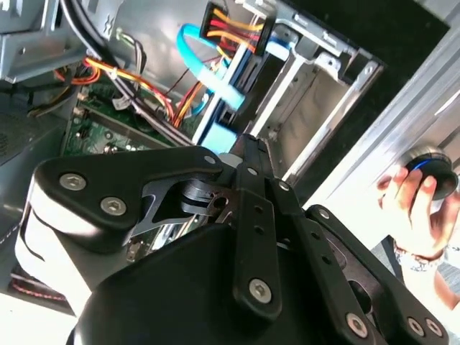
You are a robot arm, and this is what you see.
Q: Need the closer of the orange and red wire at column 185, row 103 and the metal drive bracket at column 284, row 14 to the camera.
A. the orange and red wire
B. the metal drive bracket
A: B
